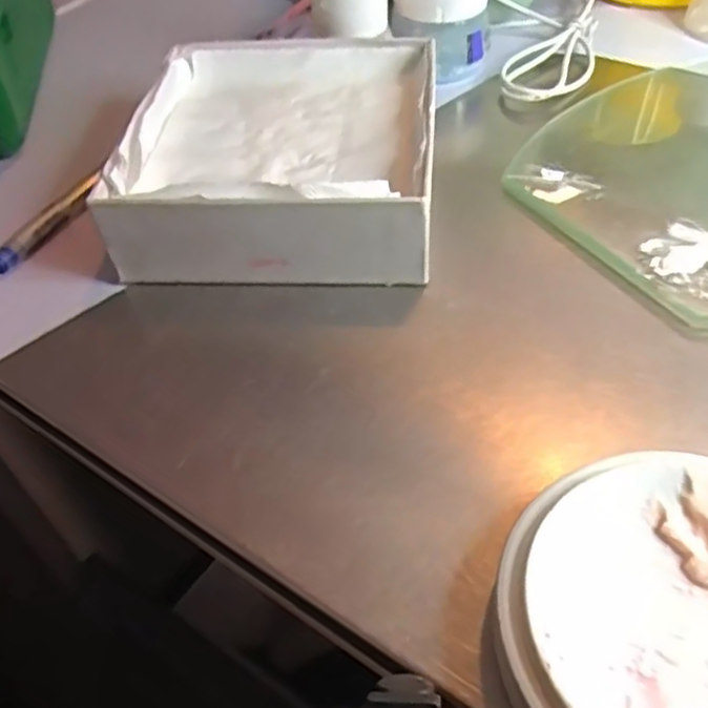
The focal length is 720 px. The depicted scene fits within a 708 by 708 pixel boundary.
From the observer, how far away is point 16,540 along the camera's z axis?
30.27 inches

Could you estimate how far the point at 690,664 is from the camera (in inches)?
6.70

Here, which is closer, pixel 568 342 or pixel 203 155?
pixel 568 342

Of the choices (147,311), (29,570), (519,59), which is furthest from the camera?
(29,570)

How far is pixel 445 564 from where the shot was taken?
202mm

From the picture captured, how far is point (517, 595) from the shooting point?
0.574 ft

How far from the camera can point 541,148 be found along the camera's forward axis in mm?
324

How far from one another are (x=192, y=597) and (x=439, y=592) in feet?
0.619

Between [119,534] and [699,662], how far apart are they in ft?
1.279

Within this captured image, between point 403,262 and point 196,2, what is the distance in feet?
1.032

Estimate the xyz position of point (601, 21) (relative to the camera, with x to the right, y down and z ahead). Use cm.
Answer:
(13.9, -18.6, 40.2)

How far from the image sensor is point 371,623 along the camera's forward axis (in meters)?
0.192

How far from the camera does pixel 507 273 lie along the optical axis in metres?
0.279

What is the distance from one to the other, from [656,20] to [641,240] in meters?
0.205

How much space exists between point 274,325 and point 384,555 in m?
0.102

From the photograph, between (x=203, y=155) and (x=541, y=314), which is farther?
(x=203, y=155)

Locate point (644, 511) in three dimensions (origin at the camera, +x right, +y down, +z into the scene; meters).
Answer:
(0.077, 0.042, 0.191)

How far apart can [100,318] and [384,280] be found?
0.112m

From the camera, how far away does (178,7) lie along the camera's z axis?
1.567ft

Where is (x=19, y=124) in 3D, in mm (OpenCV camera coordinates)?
(-166, -114, 356)

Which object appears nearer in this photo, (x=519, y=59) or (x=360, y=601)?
(x=360, y=601)

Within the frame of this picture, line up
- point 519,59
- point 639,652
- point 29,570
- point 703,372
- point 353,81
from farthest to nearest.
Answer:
point 29,570, point 519,59, point 353,81, point 703,372, point 639,652

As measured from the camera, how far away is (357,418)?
0.238 metres
